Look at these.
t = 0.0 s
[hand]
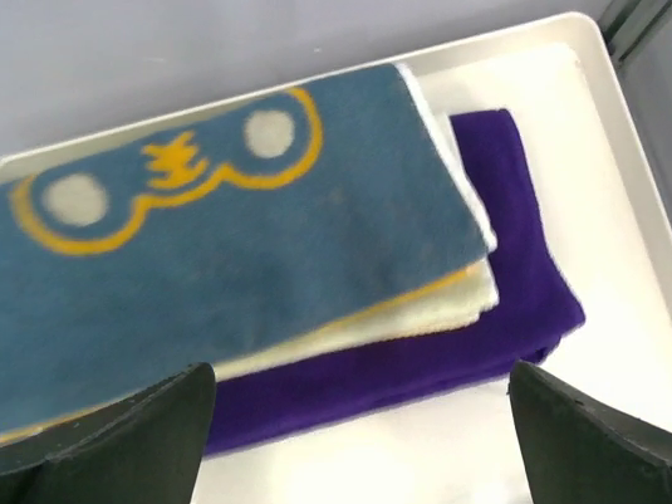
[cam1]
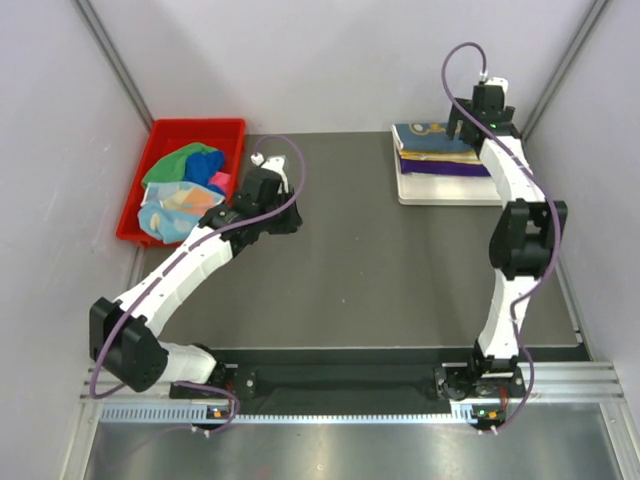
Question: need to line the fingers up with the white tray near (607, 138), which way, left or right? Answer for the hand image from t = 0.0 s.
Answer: right

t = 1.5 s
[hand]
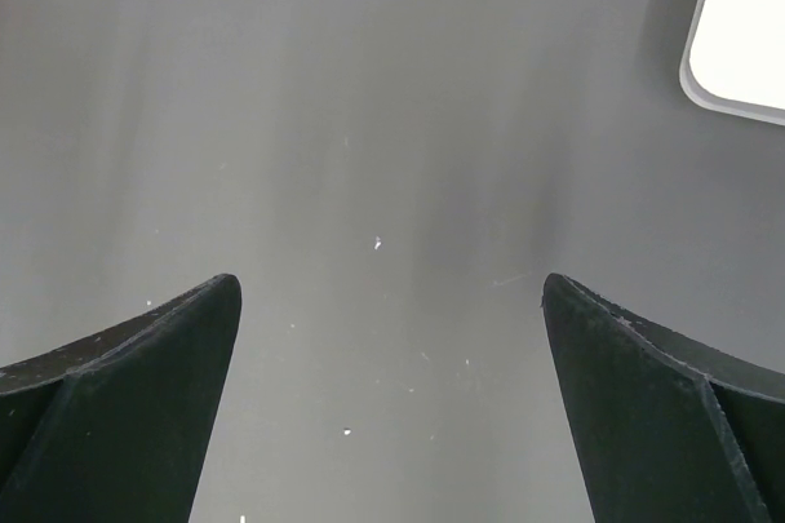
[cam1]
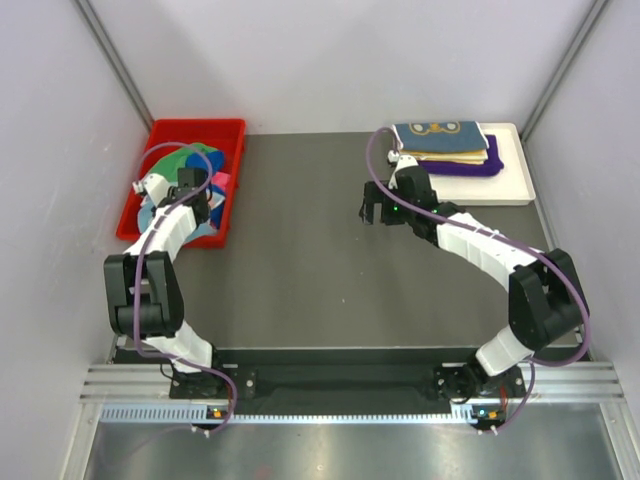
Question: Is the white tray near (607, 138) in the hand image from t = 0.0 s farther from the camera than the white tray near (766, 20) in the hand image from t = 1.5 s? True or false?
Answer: True

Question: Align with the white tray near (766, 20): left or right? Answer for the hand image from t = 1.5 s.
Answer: right

